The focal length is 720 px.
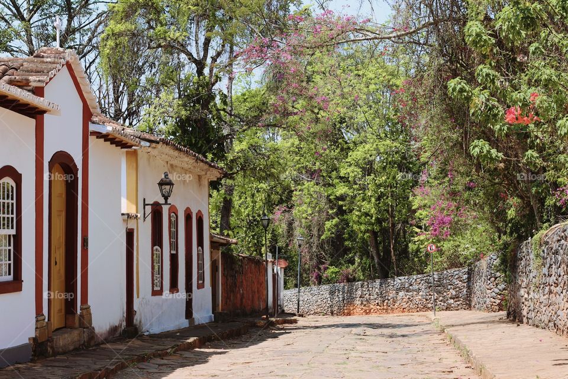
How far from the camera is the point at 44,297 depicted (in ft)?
38.0

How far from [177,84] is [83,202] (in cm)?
1269

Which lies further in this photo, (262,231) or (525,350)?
(262,231)

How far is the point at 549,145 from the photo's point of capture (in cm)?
1441

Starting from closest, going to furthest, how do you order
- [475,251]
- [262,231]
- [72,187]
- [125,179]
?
[72,187] < [125,179] < [475,251] < [262,231]

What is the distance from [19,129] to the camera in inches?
423

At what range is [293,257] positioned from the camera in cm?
4688

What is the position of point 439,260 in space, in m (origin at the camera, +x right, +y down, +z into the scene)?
(7.32, 3.35, 33.81)

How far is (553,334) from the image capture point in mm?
13109

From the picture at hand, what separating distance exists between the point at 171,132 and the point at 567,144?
609 inches

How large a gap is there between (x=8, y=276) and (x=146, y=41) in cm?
1526

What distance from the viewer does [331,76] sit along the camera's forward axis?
1367 inches

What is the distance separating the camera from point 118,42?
78.3ft

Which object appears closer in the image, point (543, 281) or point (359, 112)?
point (543, 281)

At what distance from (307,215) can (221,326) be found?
17606 millimetres

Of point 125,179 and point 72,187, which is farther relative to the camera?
point 125,179

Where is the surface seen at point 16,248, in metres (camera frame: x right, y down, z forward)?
(-3.99, 0.88, 10.73)

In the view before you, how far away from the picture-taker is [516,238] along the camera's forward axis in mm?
19891

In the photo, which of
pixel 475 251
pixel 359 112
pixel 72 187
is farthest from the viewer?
pixel 359 112

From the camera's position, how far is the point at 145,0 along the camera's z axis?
25.0 metres

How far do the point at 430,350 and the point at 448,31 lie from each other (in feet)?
21.8

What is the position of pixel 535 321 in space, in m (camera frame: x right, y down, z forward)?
(5.40, 2.83, 15.47)

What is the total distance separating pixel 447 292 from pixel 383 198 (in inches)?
210
